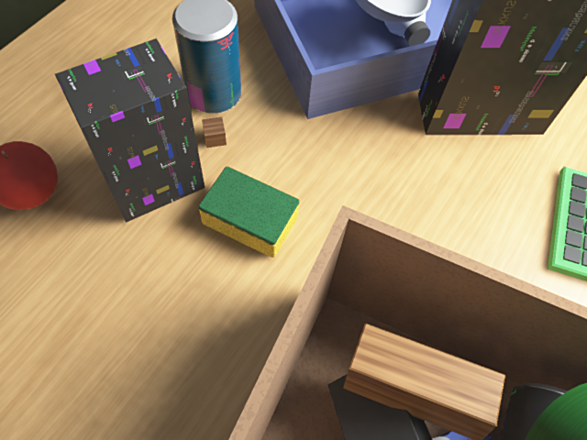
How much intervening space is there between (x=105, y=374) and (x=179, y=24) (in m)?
0.346

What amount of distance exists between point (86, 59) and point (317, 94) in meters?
0.297

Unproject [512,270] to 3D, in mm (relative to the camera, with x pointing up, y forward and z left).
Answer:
(-53, 576, -228)

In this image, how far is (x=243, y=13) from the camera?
73.5 cm

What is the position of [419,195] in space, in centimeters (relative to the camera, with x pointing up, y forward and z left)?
(2.7, 61.4, -14.0)

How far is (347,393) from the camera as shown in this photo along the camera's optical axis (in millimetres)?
453

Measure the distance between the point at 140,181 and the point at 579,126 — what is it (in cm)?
51.8

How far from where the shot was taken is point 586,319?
375mm

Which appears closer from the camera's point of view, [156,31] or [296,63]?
[296,63]

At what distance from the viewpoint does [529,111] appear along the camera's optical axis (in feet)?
2.033

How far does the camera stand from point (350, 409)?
0.444m

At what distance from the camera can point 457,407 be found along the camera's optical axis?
0.388m

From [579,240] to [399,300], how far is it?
0.233 metres

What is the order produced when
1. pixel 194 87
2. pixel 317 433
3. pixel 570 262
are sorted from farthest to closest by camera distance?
pixel 194 87, pixel 570 262, pixel 317 433

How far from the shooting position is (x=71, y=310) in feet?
1.755

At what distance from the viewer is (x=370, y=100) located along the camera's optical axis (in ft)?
2.193

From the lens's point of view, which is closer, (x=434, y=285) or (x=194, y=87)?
(x=434, y=285)
